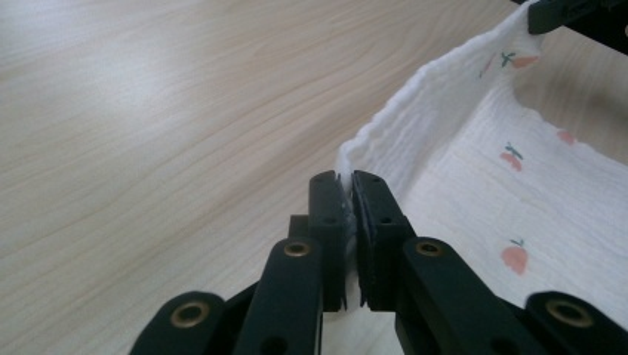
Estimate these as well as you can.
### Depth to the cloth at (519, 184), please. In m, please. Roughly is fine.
0.22

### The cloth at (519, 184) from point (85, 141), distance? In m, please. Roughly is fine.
0.28

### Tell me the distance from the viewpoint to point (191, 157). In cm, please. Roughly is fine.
19

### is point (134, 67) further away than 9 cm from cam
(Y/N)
Y.

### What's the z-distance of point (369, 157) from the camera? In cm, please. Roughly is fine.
14

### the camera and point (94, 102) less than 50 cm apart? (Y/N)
Y.

